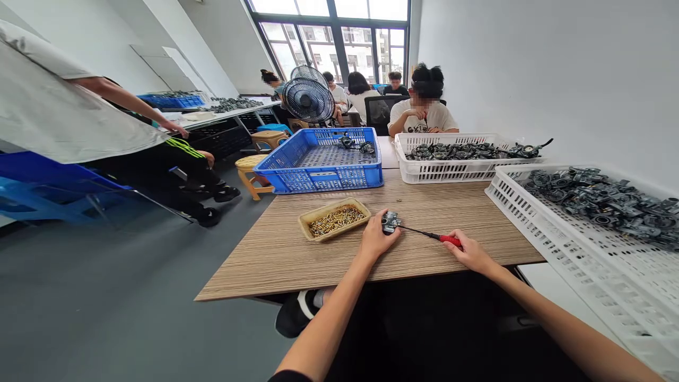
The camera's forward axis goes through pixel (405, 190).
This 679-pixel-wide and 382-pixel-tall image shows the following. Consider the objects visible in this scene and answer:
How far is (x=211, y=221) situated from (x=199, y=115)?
4.446 feet

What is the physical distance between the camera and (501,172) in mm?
566

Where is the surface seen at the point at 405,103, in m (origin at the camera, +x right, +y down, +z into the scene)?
(0.002, -0.799, 1.168)

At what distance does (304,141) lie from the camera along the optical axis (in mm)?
957

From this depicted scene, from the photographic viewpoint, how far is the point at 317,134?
3.283ft

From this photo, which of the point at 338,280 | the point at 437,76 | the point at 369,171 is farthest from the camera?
the point at 437,76

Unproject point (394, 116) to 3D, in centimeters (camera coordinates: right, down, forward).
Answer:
(-7.6, -69.1, 117.8)

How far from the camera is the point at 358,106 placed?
187.6 centimetres

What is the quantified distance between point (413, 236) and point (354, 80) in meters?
2.05

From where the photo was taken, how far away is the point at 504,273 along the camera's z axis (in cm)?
35.2

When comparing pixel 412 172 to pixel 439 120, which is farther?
pixel 439 120

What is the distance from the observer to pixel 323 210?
0.52 metres

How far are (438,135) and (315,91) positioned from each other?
4.115 feet

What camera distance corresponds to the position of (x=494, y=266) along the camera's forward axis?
36.4cm

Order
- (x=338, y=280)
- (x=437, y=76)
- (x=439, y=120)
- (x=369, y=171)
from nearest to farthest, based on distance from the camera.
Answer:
(x=338, y=280) < (x=369, y=171) < (x=437, y=76) < (x=439, y=120)

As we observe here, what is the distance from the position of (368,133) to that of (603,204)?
1.10 meters

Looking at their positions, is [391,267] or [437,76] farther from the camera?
[437,76]

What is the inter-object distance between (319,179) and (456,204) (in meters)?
0.53

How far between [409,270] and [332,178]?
47.1cm

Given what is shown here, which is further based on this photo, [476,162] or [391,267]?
[476,162]

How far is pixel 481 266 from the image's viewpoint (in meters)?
0.37

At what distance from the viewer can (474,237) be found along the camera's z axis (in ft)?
1.58

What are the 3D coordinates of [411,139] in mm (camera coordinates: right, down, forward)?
(37, -377, 939)
